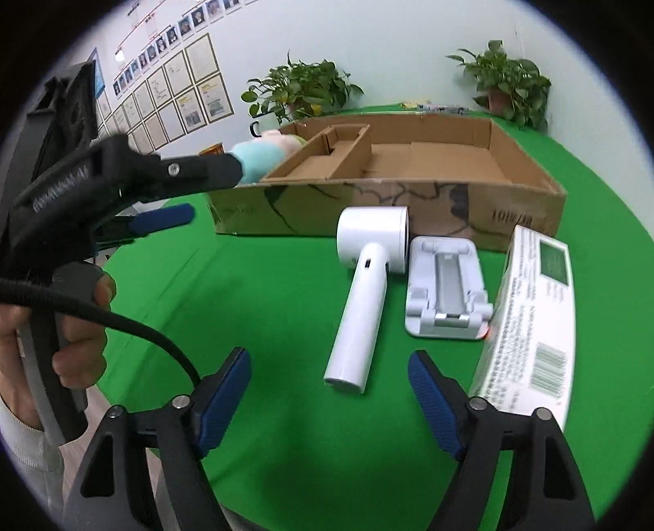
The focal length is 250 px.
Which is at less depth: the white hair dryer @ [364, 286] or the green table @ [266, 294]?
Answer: The white hair dryer is in front.
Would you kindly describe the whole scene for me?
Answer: Several objects sit on a bright green surface, with black gripper jaws with blue pads reaching in from the bottom and a hand holding another gripper on the left. An open cardboard box stands behind a white hair dryer-shaped item, a folding stand and a printed white carton. Potted plants are at the back, and framed papers and small portraits hang on the pale wall.
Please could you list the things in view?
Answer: White hair dryer-shaped item, folding stand, white carton, open cardboard box, soft-looking pastel item, potted plants, mug, grippers, hand, framed papers, portraits
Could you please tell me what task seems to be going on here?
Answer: Possibly sorting or packing tabletop items with grippers
